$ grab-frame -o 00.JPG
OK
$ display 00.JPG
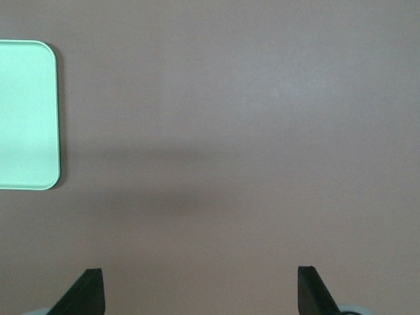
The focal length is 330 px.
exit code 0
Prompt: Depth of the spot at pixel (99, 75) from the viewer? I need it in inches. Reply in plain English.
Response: The depth is 23.2 inches.

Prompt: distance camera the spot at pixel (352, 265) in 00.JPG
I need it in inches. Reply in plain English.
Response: Maybe 24.2 inches.

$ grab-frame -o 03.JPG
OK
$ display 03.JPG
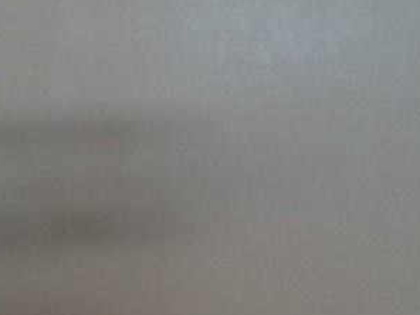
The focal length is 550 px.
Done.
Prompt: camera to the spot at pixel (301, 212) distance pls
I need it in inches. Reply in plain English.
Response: Estimated at 22.0 inches.

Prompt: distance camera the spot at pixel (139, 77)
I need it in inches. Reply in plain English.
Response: The camera is 20.8 inches from the spot at pixel (139, 77).

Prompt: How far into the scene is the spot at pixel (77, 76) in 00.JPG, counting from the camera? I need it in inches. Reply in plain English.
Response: I'd estimate 23.3 inches.

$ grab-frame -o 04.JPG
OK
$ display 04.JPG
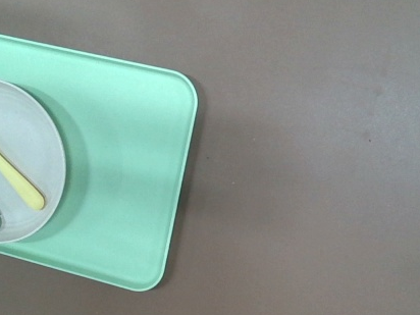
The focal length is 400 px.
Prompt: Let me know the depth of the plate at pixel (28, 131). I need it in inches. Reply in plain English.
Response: The camera is 19.2 inches from the plate at pixel (28, 131).

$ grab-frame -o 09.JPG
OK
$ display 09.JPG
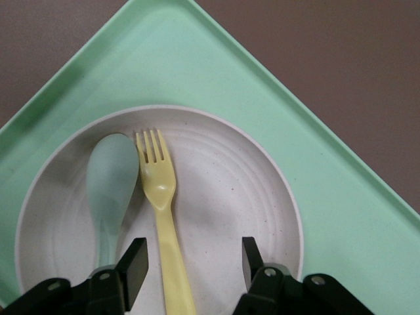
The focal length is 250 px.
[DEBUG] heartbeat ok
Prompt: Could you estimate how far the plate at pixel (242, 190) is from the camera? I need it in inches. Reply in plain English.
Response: About 7.9 inches.

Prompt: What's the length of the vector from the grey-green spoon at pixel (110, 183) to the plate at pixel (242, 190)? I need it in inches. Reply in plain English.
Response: The distance is about 3.8 inches.

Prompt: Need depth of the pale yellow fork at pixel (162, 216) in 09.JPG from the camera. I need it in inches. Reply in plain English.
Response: The pale yellow fork at pixel (162, 216) in 09.JPG sits about 7.5 inches away.

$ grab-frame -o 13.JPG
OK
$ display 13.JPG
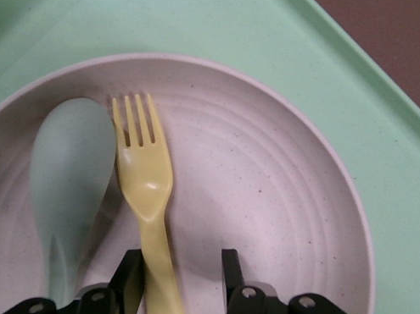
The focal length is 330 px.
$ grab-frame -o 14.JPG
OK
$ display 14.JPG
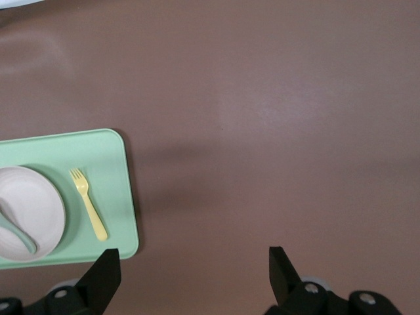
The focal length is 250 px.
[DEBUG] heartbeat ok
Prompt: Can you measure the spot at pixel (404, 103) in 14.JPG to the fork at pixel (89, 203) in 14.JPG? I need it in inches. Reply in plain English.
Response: 24.8 inches

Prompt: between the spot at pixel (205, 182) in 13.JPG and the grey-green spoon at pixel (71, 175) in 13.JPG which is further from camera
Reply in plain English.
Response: The spot at pixel (205, 182) in 13.JPG, by depth.

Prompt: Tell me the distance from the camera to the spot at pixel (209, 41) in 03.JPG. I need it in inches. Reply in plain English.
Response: Estimated at 20.7 inches.

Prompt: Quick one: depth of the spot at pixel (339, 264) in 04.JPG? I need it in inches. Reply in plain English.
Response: The depth is 17.3 inches.

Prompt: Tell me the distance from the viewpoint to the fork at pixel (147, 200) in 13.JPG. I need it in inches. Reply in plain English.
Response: Depth: 6.1 inches.

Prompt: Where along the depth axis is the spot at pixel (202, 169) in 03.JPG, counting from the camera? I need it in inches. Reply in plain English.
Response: It's 21.5 inches away.

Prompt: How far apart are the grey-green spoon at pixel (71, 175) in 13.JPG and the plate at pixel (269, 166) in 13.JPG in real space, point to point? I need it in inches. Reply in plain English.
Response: approx 3.7 inches

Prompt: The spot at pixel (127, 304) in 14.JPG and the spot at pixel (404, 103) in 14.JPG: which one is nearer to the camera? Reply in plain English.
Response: Pretty sure it's the spot at pixel (404, 103) in 14.JPG.

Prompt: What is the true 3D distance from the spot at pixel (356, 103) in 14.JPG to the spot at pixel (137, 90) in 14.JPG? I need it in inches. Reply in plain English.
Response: About 16.0 inches.

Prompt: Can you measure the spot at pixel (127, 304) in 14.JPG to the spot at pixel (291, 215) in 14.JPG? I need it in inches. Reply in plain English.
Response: Just about 15.5 inches.

